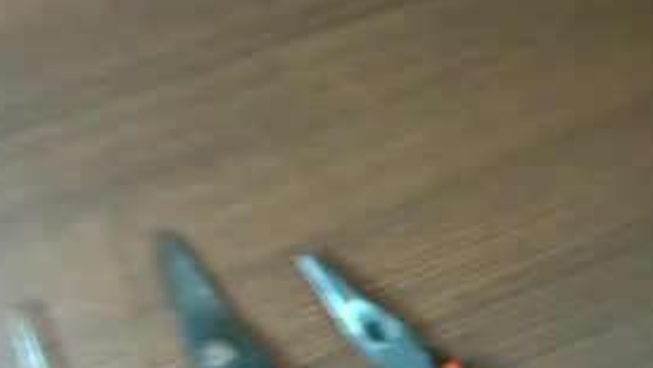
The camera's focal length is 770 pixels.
[request] please estimate depth for the spot at (53,93)
Use m. Number only.
[reply] 0.369
[request] Q: distance between the spot at (466,259) and the spot at (300,3) in m? Number only.
[reply] 0.145
[request] How far from the camera would you say the spot at (616,29) is in m? Number only.
[reply] 0.358
[request] How distant is the spot at (53,93) from the spot at (229,112) in m? Number only.
[reply] 0.082
